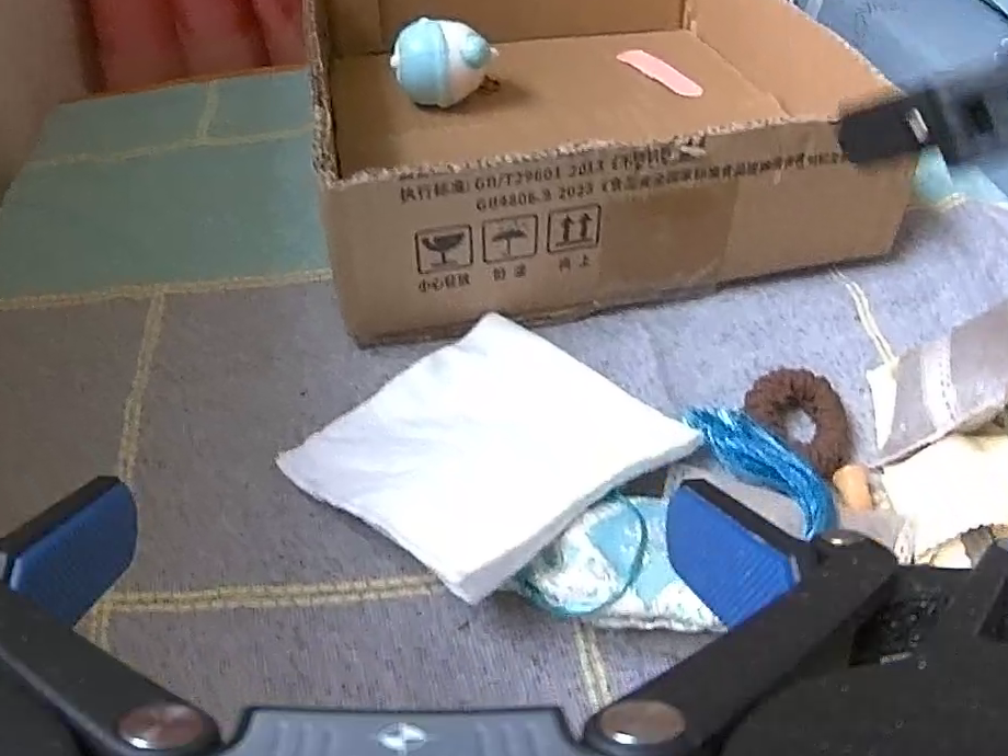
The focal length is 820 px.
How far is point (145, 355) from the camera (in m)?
0.321
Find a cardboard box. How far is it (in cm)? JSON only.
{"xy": [577, 186], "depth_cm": 27.9}
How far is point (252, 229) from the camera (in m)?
0.381
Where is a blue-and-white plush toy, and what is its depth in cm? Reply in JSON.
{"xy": [438, 63], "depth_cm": 40.0}
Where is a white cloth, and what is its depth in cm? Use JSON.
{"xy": [499, 438], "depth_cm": 25.4}
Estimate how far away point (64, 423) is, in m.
0.294
